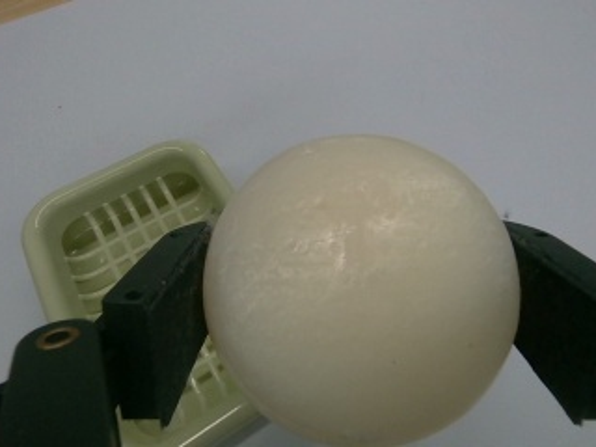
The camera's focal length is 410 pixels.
How far off is the smooth cream-white ball at pixel (362, 287) from whoever took this picture? No need to be exact. -> About 7 cm
How far off is the spot at (440, 23) from whoever took this picture? No need to be exact. -> About 27 cm
How far off is the pale green plastic slotted tray at pixel (114, 228) from whoever took this picture? No need to be exact. -> About 19 cm
How far off is the spot at (421, 116) from whoever took this picture? No need to be exact. -> About 24 cm
How far off is the spot at (125, 43) from whoever took this picture? No need to be exact. -> About 26 cm
